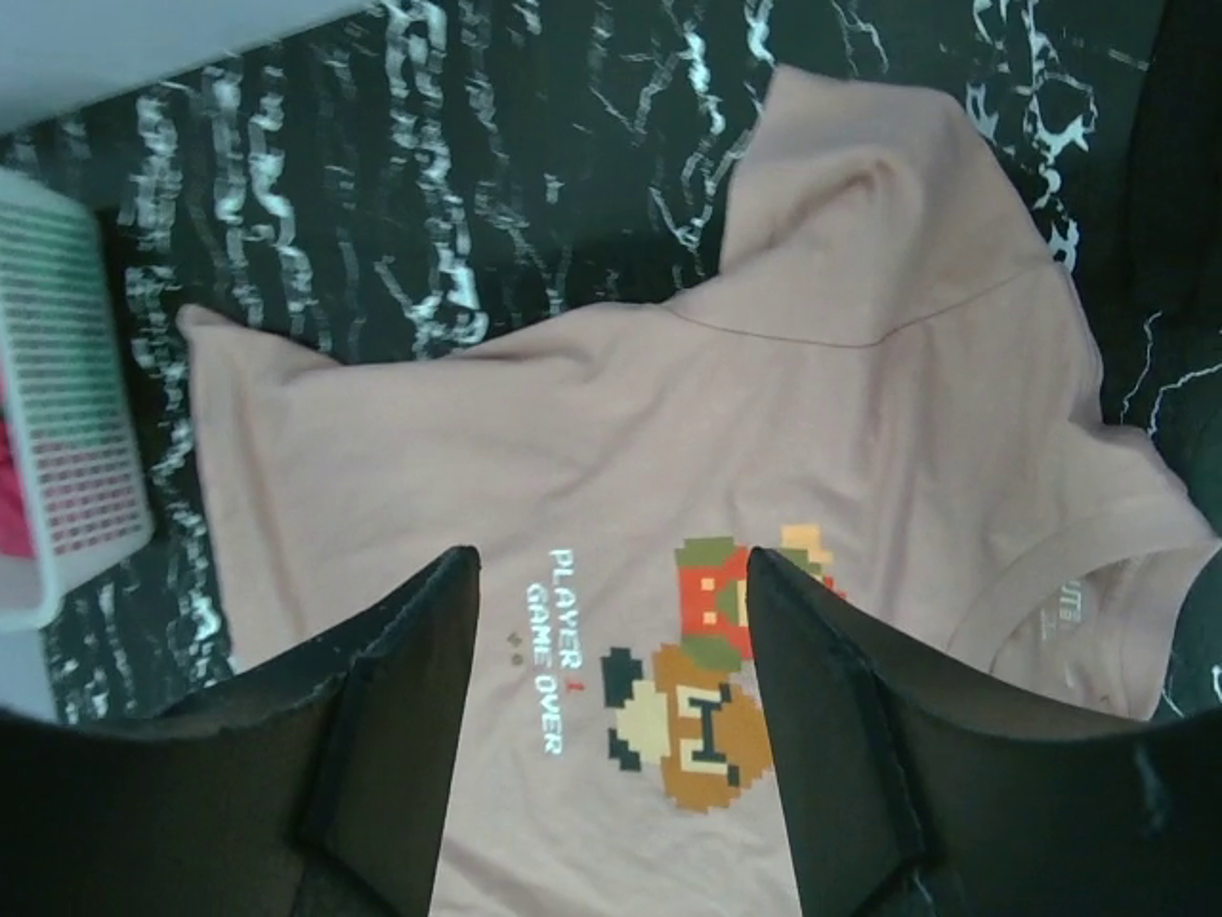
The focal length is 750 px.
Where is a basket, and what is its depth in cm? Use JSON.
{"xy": [65, 400], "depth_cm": 54.5}
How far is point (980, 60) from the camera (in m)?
0.341
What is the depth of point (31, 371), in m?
0.518
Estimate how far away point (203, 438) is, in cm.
57.8
